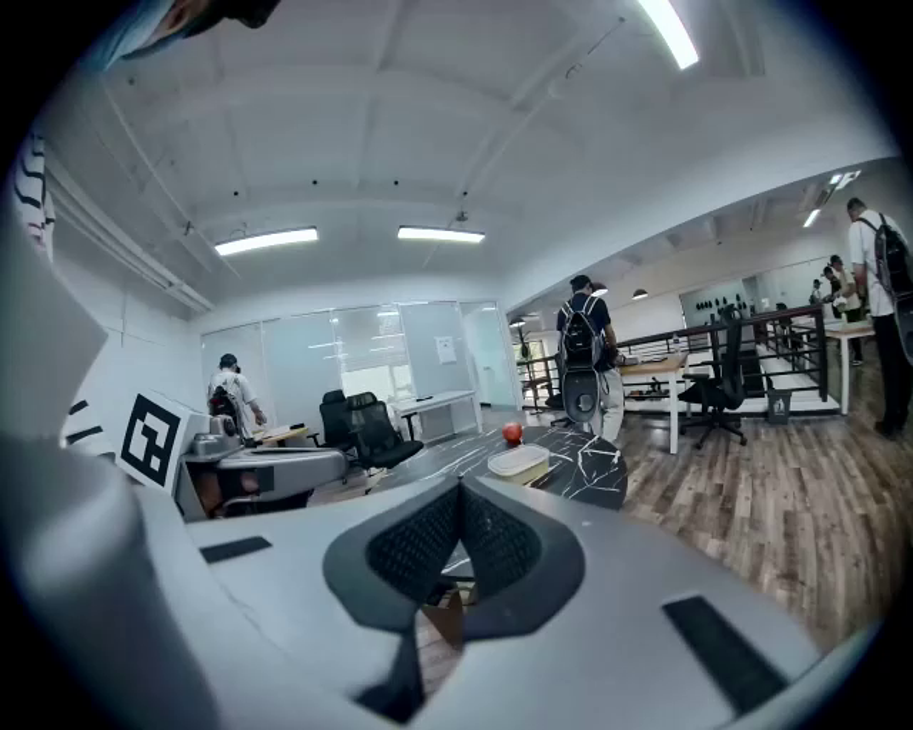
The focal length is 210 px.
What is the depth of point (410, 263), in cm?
361.1
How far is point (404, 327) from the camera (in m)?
3.514
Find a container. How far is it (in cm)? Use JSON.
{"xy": [515, 472], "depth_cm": 51.5}
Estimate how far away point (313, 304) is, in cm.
290.0
